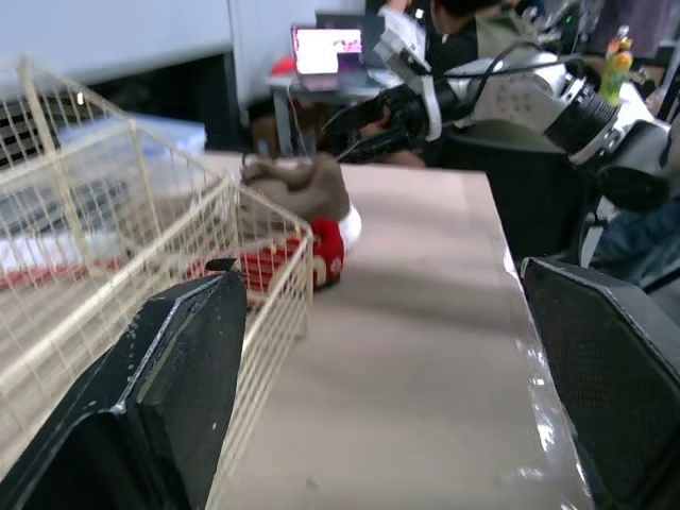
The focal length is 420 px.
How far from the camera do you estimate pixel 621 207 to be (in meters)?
0.41

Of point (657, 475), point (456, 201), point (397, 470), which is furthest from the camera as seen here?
point (456, 201)

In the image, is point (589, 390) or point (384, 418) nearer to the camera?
point (589, 390)

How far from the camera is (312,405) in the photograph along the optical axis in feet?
1.03

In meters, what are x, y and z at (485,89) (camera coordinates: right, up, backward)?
(0.138, 0.159, -0.405)

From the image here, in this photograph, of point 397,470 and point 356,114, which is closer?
point 397,470

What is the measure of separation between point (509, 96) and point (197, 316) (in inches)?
16.08

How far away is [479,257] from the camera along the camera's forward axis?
1.641 ft

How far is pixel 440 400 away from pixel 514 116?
279 mm

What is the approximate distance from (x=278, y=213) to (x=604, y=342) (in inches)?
11.23

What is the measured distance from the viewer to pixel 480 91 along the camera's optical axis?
407 mm

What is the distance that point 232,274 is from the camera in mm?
92

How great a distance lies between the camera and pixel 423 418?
0.31 meters

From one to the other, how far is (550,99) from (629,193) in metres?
0.12

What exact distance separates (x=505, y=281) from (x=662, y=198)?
6.34 inches

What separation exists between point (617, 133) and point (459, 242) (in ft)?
0.68

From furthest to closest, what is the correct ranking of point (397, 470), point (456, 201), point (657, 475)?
point (456, 201) → point (397, 470) → point (657, 475)

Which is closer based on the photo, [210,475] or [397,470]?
[210,475]

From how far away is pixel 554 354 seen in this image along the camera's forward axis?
0.09 m

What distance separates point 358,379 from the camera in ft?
1.10

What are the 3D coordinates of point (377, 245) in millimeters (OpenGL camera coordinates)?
(42, 9, -516)

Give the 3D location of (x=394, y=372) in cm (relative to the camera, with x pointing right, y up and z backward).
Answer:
(4.2, -9.9, -34.5)

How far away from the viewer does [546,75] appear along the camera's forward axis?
375 mm
